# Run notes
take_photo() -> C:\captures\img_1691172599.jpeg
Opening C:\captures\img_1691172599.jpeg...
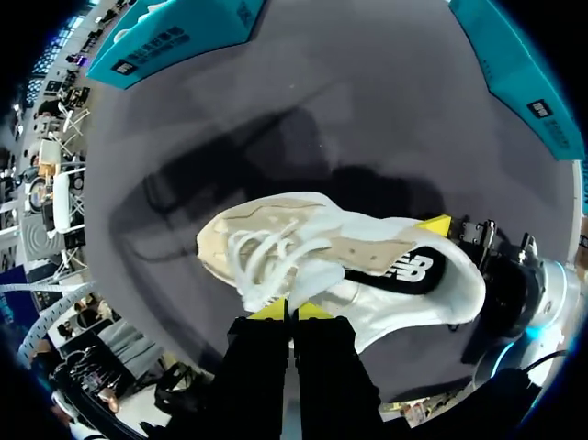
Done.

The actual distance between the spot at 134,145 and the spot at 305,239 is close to 374 mm.
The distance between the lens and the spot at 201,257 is 186 mm.
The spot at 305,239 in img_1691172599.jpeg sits 140 mm from the camera.
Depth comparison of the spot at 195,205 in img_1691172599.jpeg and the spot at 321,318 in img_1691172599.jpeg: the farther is the spot at 195,205 in img_1691172599.jpeg.
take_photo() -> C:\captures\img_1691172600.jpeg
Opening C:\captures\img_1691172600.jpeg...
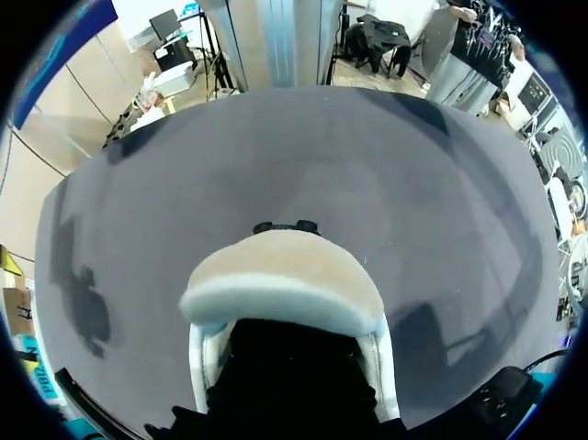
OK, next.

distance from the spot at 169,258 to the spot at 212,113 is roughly 182 mm
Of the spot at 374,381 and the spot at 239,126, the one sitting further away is the spot at 239,126.
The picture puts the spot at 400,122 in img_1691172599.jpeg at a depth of 181 mm.
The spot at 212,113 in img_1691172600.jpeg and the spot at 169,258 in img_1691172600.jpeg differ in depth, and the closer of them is the spot at 169,258 in img_1691172600.jpeg.
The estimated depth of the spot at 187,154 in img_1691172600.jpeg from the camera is 187 mm.
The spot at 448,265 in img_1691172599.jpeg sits 148 mm from the camera.
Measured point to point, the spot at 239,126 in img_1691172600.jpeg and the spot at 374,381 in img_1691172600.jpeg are 242 mm apart.
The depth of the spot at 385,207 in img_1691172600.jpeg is 160 mm.
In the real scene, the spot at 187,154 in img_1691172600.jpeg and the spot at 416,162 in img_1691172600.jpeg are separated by 254 mm, point to point.
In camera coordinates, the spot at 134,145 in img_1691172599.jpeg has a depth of 260 mm.
